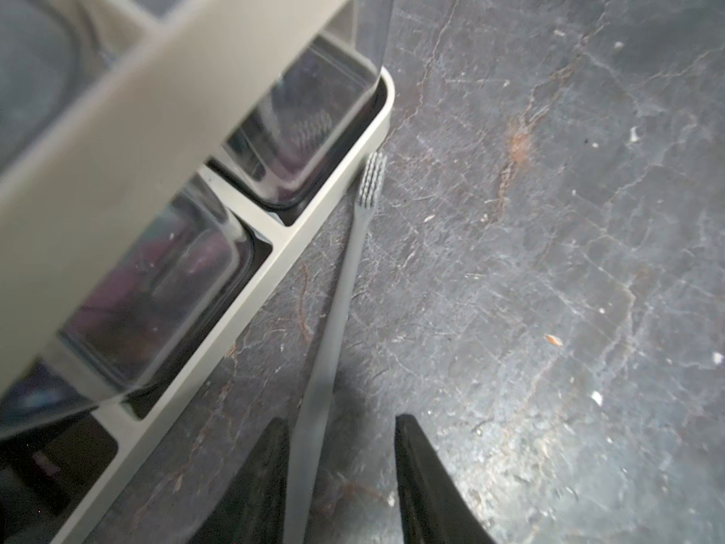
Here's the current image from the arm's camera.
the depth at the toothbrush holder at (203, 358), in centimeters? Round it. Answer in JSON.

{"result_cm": 10}

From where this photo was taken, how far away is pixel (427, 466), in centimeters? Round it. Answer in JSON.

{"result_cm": 8}

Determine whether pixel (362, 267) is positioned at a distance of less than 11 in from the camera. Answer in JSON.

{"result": true}

